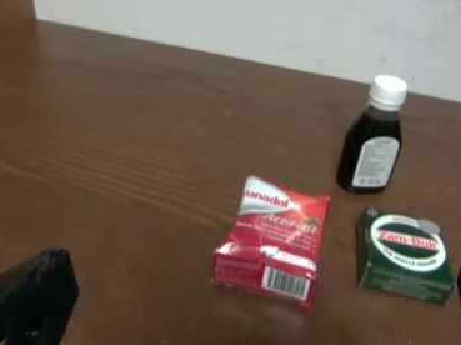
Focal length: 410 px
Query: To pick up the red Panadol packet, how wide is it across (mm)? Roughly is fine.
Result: Best guess: 61 mm.
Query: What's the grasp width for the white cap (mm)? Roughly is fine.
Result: Best guess: 28 mm.
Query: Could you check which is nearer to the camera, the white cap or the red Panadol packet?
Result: The red Panadol packet.
